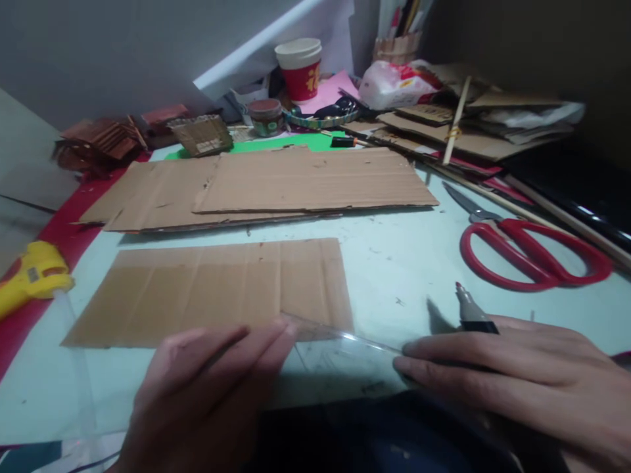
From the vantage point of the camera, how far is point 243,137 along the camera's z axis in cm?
38.6

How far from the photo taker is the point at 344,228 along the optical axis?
0.226m

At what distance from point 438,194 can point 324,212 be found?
13.7 centimetres

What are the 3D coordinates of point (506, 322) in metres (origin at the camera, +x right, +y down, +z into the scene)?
(0.123, 0.074, 0.144)

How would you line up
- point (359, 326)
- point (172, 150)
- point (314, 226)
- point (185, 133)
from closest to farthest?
point (359, 326), point (314, 226), point (185, 133), point (172, 150)

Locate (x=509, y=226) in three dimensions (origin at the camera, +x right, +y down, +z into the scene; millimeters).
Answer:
(177, -12, 206)

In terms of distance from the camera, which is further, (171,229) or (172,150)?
(172,150)

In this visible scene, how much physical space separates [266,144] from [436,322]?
40.6cm

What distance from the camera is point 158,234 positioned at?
0.239 metres

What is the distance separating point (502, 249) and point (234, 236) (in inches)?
10.20

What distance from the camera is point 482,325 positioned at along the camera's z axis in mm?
127

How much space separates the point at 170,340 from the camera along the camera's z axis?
0.127 metres

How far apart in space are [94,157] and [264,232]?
0.352 m

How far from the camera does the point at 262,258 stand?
19.8 centimetres

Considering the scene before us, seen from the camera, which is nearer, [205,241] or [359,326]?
[359,326]

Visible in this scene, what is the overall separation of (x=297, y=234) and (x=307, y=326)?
0.118m

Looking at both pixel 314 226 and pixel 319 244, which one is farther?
pixel 314 226

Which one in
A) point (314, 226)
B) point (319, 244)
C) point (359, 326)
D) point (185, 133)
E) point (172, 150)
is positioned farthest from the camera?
point (172, 150)

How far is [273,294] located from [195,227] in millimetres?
132

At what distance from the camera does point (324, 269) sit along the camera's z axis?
190 millimetres

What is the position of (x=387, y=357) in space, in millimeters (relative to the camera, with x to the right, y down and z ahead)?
(49, 111, 146)

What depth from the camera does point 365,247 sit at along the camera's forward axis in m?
0.208

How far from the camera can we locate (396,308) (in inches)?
6.62
